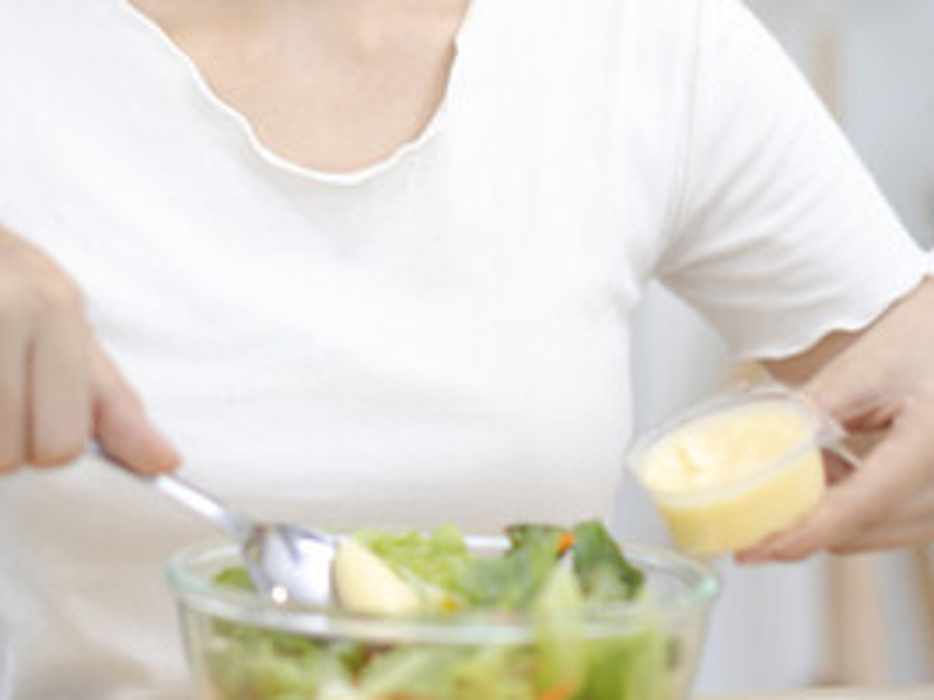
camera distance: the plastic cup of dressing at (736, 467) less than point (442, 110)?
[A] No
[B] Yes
B
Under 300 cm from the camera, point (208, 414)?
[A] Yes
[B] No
A
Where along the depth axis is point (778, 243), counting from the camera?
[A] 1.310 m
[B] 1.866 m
A
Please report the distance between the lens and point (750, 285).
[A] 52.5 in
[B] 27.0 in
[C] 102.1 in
A
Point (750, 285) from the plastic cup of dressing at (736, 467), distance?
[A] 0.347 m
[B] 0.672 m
A
